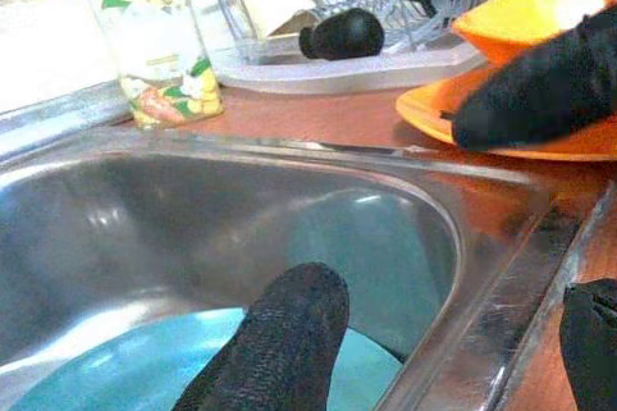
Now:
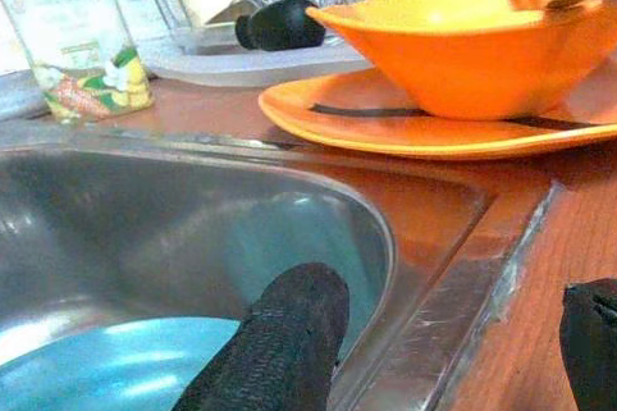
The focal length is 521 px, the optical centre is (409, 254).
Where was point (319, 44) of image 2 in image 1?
[377, 52]
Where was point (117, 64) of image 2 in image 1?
[192, 74]
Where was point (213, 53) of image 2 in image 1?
[276, 62]
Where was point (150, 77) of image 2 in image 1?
[219, 86]
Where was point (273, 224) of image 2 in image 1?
[339, 221]
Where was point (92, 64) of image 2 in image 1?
[172, 75]
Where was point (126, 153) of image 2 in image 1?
[204, 155]
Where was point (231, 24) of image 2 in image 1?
[294, 36]
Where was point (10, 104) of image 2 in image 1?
[99, 112]
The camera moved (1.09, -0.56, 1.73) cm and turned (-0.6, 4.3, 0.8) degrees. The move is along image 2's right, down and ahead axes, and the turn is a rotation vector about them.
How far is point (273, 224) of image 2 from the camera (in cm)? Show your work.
Match in image 1: (339, 221)
Lens distortion: small
Corrected for the turn = (339, 221) rotated by (0.6, -4.3, -0.8) degrees = (298, 216)
Disparity in x = 298 − 273 = 25 px
Pixels from centre = 298 − 409 = -111 px
Depth = (focal length × move right − pixels from centre × move ahead) / disparity = (521 × 1.09 − (-111) × 1.73) / 25 = (567.89 − (-192.03)) / 25 = 759.92 / 25 = 30.4 cm
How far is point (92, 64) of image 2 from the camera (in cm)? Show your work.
Match in image 1: (172, 75)
Lens distortion: small
Corrected for the turn = (172, 75) rotated by (0.6, -4.3, -0.8) degrees = (119, 66)
Disparity in x = 119 − 92 = 27 px
Pixels from centre = 119 − 409 = -290 px
Depth = (focal length × move right − pixels from centre × move ahead) / disparity = (521 × 1.09 − (-290) × 1.73) / 27 = (567.89 − (-501.7)) / 27 = 1069.59 / 27 = 39.6 cm
